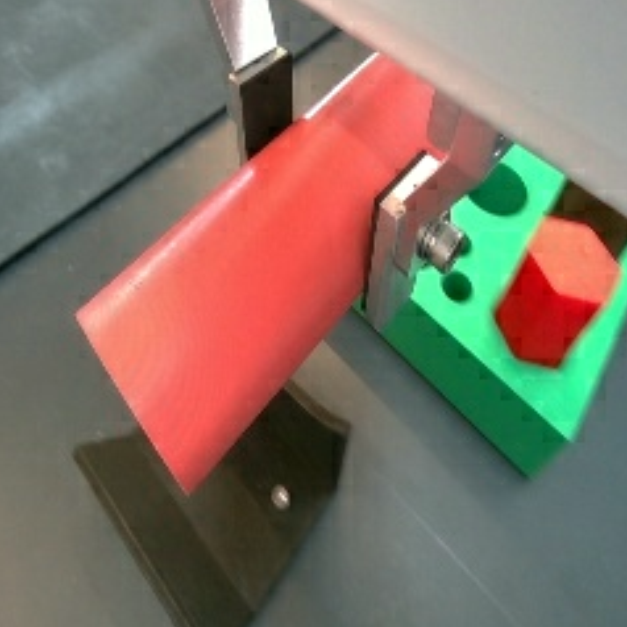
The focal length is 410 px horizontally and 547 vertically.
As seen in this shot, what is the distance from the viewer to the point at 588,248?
0.24 metres

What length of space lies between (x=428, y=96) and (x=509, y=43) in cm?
8.9

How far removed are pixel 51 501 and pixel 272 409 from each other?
0.15 meters

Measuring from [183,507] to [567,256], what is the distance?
253mm

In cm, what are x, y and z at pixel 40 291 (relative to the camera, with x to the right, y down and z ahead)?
(-22.3, -1.4, 32.7)

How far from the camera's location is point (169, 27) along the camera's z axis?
40.5 cm

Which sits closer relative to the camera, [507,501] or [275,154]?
[275,154]

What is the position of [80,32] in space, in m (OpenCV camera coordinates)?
(-0.210, -0.189, 0.361)

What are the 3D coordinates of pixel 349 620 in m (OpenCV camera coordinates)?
(0.021, 0.134, 0.237)

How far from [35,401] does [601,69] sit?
33.8 cm

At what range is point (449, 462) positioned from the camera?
282 mm

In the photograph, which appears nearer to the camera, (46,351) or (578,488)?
(578,488)

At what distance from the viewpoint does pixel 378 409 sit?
0.30 metres

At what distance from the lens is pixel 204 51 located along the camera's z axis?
1.391 ft

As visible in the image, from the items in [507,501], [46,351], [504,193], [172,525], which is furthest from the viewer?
[504,193]

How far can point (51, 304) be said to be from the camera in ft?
1.06

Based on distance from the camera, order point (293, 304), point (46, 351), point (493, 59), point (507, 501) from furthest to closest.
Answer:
1. point (46, 351)
2. point (507, 501)
3. point (293, 304)
4. point (493, 59)

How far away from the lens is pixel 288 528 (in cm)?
25.1

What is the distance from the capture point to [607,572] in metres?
0.26

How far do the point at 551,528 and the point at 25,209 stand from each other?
0.44 m

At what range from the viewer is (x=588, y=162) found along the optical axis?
0.06 metres

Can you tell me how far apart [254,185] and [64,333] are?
258mm

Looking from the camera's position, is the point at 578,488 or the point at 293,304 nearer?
the point at 293,304
